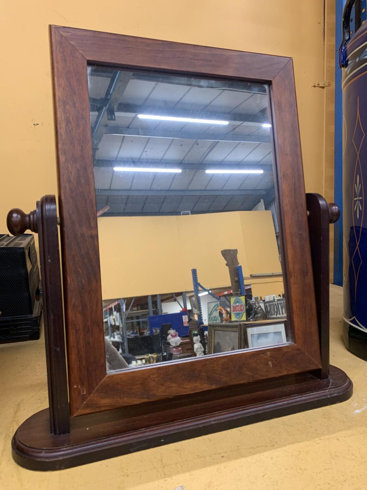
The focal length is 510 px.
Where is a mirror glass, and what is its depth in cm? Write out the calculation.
Pixel: (186, 217)
Endpoints: (169, 75), (198, 357)
Size in pixels = √((198 - 169)² + (357 - 75)²) = 283 px
Physical size ≈ 40.4 cm
Depth = focal length · physical size / size in pixels = 510 · 40.4 / 283 = 72.8 cm
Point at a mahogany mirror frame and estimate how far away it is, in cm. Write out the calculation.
Pixel: (85, 226)
Endpoints: (147, 40), (188, 393)
Size in pixels = √((188 - 147)² + (393 - 40)²) = 355 px
Physical size ≈ 47.3 cm
Depth = focal length · physical size / size in pixels = 510 · 47.3 / 355 = 68.0 cm
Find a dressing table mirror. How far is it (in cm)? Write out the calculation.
Pixel: (175, 252)
Endpoints: (169, 441), (182, 46)
Size in pixels = √((182 - 169)² + (441 - 46)²) = 395 px
Physical size ≈ 55.3 cm
Depth = focal length · physical size / size in pixels = 510 · 55.3 / 395 = 71.4 cm
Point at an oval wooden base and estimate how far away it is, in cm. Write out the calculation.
Pixel: (175, 427)
Endpoints: (14, 454), (352, 386)
Size in pixels = √((352 - 14)² + (454 - 386)²) = 345 px
Physical size ≈ 45.2 cm
Depth = focal length · physical size / size in pixels = 510 · 45.2 / 345 = 66.8 cm
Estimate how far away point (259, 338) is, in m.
0.745
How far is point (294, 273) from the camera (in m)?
0.748
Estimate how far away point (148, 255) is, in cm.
72.6
